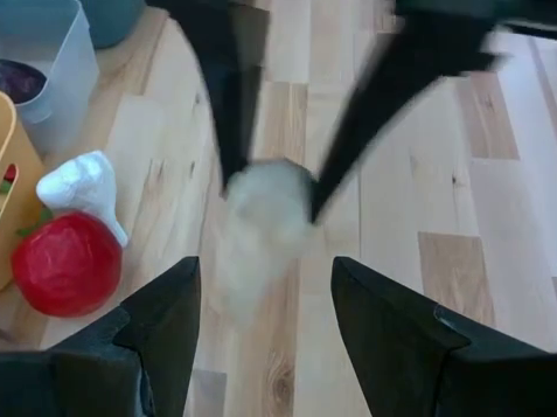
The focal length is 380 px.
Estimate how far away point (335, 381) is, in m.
0.244
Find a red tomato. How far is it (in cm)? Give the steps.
Pixel: (68, 255)
Opposite edges: (40, 227), (99, 306)
Size in pixels = sqrt((99 - 40)^2 + (306 - 227)^2) = 99 px
True size ≈ 6.1 cm
Distance from the camera = focal length * true size / size in pixels = 380 * 6.1 / 99 = 23.4 cm
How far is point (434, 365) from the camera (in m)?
0.060
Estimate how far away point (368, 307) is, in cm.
8.2
